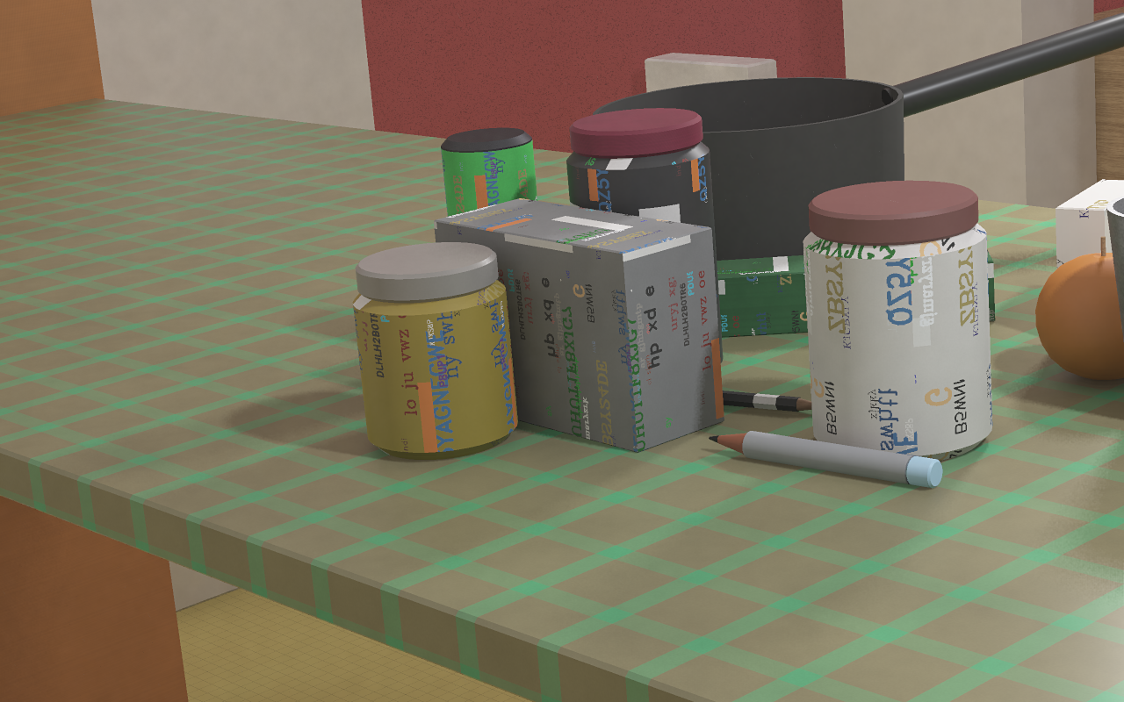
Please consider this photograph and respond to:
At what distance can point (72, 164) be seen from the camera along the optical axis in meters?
2.091

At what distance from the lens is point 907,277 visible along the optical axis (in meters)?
1.031

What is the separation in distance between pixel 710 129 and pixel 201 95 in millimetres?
1561

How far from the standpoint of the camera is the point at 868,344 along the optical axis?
1.045 meters

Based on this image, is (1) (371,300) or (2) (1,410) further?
(2) (1,410)

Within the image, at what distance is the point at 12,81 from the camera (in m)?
2.439

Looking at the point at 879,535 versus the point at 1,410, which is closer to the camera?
the point at 879,535

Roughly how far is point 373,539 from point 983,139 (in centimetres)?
260.4

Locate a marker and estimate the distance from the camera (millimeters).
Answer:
(835, 457), 1052 millimeters

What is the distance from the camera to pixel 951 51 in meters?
3.483

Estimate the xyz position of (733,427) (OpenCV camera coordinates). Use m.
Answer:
(0.089, 0.040, 1.141)

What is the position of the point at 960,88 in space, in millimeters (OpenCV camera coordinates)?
(260, -172, 1435)

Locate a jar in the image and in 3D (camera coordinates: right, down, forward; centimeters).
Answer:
(898,318), at (15.9, -1.5, 103.7)

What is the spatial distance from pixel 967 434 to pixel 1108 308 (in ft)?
0.416

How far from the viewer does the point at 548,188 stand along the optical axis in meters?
1.791

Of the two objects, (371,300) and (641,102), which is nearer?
(371,300)

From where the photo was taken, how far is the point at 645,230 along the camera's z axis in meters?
1.128

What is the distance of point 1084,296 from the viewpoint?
1.137 m

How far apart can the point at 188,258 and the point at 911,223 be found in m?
0.760
